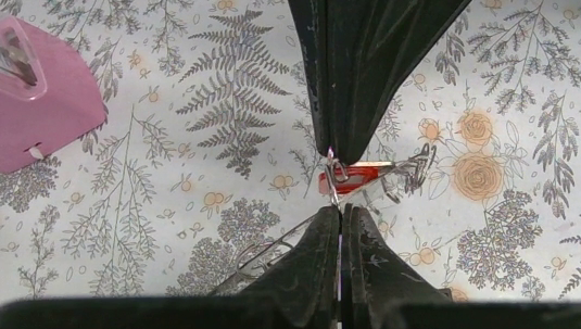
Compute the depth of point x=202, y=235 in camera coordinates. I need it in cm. 39.9 centimetres
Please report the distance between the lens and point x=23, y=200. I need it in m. 0.434 metres
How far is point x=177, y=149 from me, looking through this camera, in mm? 420 millimetres
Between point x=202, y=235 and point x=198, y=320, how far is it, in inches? 14.7 inches
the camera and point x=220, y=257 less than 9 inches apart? no
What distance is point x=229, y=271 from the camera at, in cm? 38.8 centimetres
